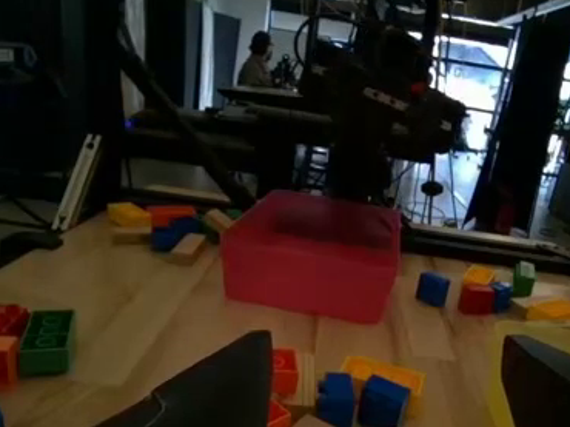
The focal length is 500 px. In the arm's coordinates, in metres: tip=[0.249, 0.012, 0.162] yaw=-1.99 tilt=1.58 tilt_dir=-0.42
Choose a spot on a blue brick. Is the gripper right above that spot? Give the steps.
Blue brick: pixel (382, 409)
Spot straight below the gripper: below the picture
Error right in the picture ≈ 0.036 m
Error up in the picture ≈ 0.200 m
Picture right, in the arm's axes = (cos(yaw), sin(yaw)) = (cos(-1.99), sin(-1.99)) = (-0.407, -0.913)
Picture up, in the arm's axes = (-sin(yaw), cos(yaw)) = (0.913, -0.407)
Move = error right * picture right + error up * picture up = 0.036 * (-0.407, -0.913) + 0.200 * (0.913, -0.407) = (0.168, -0.114) m
Goal = tip + move = (0.249, 0.012) + (0.168, -0.114) = (0.417, -0.102) m
Length of the move = sqrt(0.168^2 + (-0.114)^2) = 0.203 m
Lined up (within 0.02 m)? 0.203 >= 0.02, so no
